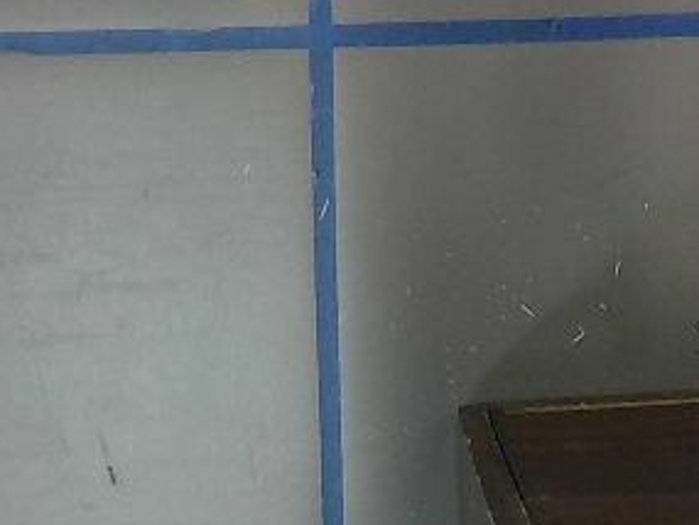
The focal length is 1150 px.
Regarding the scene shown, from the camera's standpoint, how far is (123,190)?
19.72 inches

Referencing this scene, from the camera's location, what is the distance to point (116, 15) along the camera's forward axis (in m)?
0.49

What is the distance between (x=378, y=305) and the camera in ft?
1.67

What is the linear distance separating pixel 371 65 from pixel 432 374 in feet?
0.45

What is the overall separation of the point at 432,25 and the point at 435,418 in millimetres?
173

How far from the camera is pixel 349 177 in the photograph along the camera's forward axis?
50.0 cm

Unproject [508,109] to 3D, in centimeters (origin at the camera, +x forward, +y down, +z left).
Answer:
(49.5, -6.5, -6.8)

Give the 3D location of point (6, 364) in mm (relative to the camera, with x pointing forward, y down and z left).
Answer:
(514, 46, 154)

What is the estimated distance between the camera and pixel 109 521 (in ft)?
1.73

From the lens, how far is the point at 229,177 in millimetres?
500

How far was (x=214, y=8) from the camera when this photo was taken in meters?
0.49

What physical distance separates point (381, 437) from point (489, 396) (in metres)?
0.05

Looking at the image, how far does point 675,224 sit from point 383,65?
0.14 m

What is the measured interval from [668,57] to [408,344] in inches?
6.51

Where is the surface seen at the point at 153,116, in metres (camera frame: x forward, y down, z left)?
(0.496, -0.062, 0.084)

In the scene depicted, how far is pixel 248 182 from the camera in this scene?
50.0 centimetres

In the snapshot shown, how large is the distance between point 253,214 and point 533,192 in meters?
0.12

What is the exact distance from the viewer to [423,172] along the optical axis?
0.50 meters
